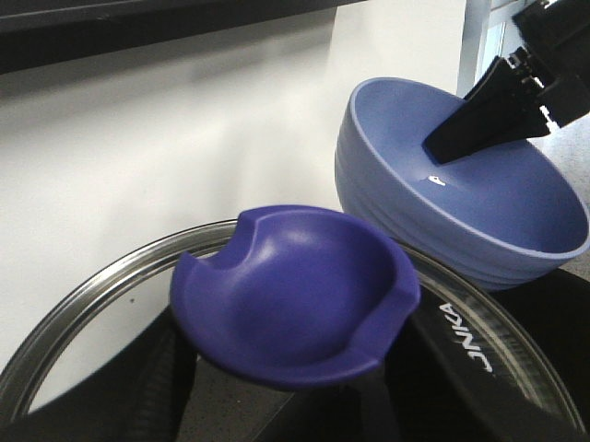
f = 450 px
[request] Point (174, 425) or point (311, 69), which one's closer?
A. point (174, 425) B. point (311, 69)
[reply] A
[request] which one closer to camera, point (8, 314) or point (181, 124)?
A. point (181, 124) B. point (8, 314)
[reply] B
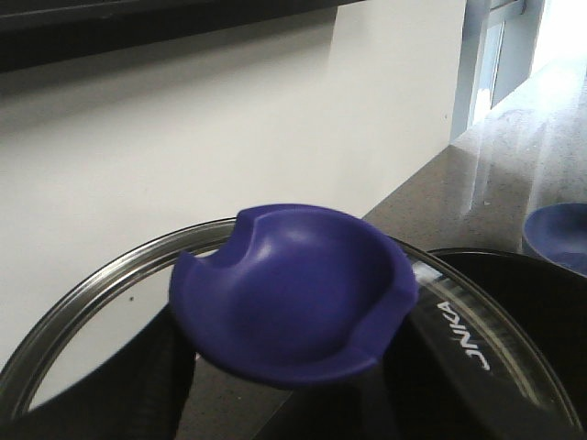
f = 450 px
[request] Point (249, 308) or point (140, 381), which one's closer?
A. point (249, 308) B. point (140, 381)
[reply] B
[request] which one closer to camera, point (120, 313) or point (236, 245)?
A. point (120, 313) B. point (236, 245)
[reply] B
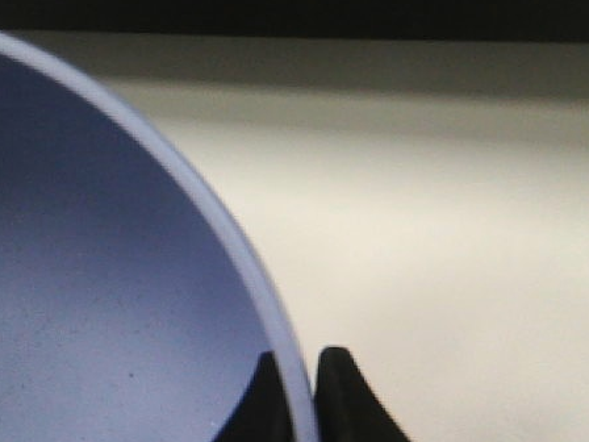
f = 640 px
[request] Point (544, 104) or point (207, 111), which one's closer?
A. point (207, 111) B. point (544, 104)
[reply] B
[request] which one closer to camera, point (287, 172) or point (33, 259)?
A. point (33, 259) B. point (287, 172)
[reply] A
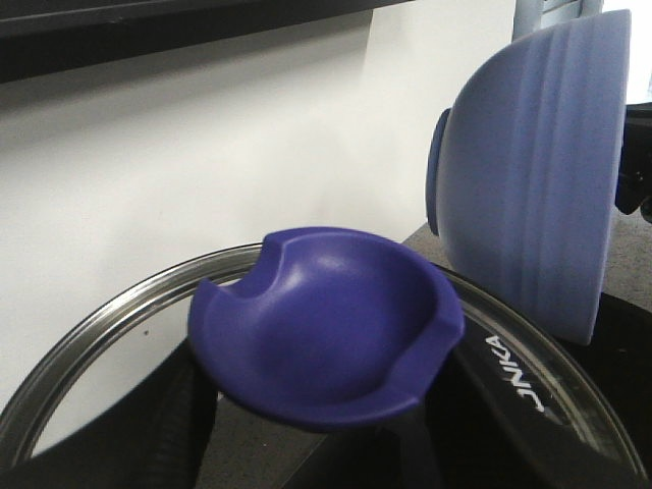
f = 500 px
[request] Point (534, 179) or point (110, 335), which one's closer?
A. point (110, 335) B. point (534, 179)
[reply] A
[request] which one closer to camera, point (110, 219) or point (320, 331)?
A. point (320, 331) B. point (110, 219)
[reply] A
